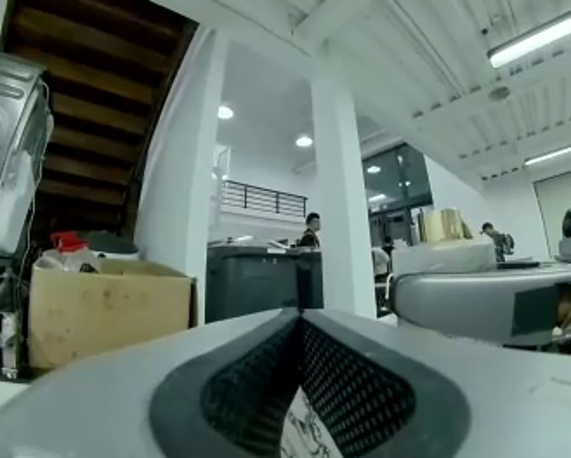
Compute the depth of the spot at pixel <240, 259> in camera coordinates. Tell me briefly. 141 cm, roughly.
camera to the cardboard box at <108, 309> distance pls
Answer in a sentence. The camera is 73 cm from the cardboard box at <108, 309>.
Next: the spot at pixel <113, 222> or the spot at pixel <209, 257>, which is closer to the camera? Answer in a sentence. The closer one is the spot at pixel <209, 257>.
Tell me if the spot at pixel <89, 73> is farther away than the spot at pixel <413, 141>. no
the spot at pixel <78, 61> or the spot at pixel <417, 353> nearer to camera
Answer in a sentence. That's the spot at pixel <417, 353>.
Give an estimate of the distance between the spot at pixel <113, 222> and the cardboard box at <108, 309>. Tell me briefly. 213 cm
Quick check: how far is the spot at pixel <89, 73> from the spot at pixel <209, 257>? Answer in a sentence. It's about 157 cm.
